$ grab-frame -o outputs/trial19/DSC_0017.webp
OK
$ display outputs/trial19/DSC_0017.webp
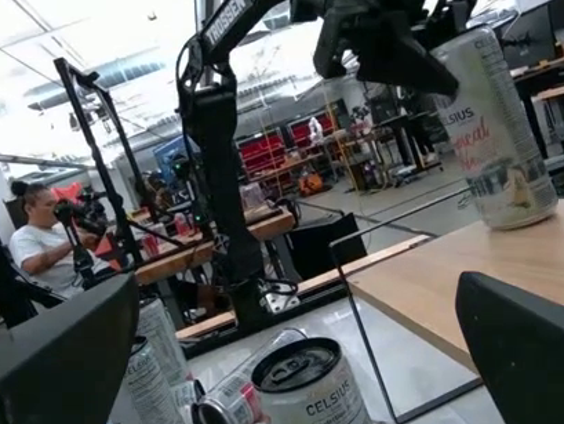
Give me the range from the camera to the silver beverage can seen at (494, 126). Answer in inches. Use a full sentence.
The photo places the silver beverage can seen at (494, 126) at a depth of 14 inches.
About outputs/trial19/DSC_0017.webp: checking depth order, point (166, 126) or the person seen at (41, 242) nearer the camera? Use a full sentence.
For point (166, 126) versus the person seen at (41, 242), closer to the camera is the person seen at (41, 242).
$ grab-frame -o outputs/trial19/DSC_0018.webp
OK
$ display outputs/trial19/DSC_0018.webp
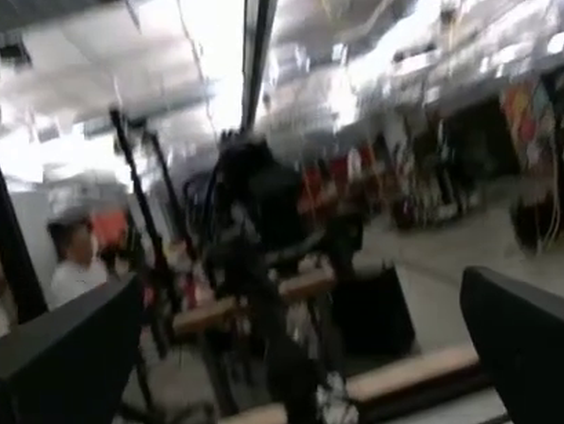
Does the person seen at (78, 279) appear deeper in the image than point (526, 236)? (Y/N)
N
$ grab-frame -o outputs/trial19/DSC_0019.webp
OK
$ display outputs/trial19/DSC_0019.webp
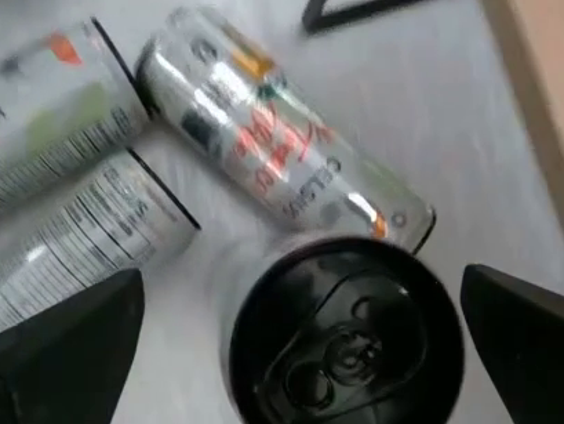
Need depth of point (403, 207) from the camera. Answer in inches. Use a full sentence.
The estimated depth of point (403, 207) from the camera is 9 inches.
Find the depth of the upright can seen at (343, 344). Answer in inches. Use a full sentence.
From where the picture was taken, the upright can seen at (343, 344) is about 4 inches away.
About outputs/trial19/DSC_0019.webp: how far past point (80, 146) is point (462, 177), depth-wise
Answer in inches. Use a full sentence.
Along the viewing axis, point (462, 177) lies beyond point (80, 146) by 3 inches.
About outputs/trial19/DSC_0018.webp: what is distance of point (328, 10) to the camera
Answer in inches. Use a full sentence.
Relative to the camera, point (328, 10) sits at a depth of 162 inches.
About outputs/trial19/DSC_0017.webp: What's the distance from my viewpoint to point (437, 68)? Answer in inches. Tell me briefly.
The z-distance from the camera to point (437, 68) is 14 inches.
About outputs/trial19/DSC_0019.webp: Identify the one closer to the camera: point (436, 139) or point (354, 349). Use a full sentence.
Between point (436, 139) and point (354, 349), the one that comes first in depth is point (354, 349).
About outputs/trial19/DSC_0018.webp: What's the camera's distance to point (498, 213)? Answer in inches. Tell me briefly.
Looking through the camera, point (498, 213) is about 207 inches away.
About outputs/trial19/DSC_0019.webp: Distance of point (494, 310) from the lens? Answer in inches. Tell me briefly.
Looking through the camera, point (494, 310) is about 4 inches away.
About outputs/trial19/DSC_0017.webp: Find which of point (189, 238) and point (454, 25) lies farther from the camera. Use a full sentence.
When point (189, 238) and point (454, 25) are compared by camera distance, the farther is point (189, 238).
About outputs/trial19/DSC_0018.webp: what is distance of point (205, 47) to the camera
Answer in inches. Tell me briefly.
The photo places point (205, 47) at a depth of 153 inches.
